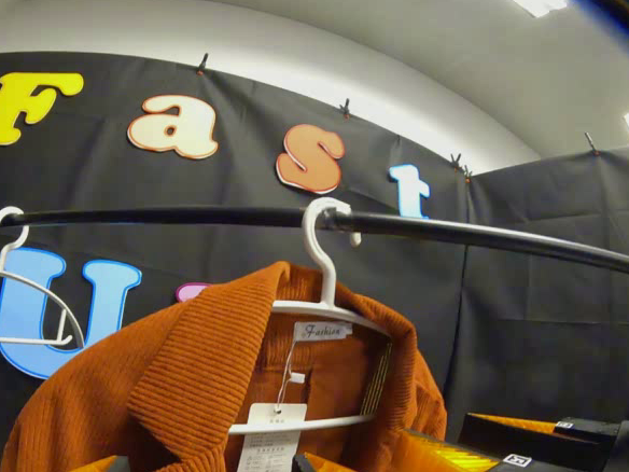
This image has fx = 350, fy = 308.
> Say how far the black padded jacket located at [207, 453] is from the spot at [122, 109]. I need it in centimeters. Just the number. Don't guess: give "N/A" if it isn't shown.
N/A
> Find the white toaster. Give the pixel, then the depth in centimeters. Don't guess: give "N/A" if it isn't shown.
N/A
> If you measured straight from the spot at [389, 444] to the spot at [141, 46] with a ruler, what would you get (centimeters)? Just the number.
172.8
